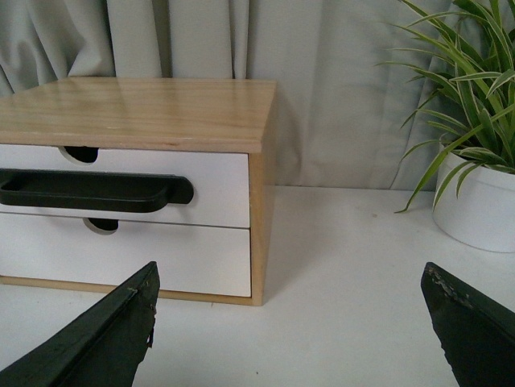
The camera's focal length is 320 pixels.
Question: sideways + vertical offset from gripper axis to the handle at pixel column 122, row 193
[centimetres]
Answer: left: 13.0 centimetres; down: 7.1 centimetres

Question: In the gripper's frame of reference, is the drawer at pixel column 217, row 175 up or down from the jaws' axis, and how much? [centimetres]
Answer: down: 5.9 centimetres

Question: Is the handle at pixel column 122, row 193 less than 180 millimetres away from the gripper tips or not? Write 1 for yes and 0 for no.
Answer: 0

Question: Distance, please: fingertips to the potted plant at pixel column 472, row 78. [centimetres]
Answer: approximately 33.2 centimetres

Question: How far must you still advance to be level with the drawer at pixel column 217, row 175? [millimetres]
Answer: approximately 188 millimetres

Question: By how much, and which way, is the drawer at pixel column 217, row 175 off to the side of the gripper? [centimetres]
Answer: left: 4.5 centimetres

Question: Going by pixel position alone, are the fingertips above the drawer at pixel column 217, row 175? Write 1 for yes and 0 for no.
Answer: 0

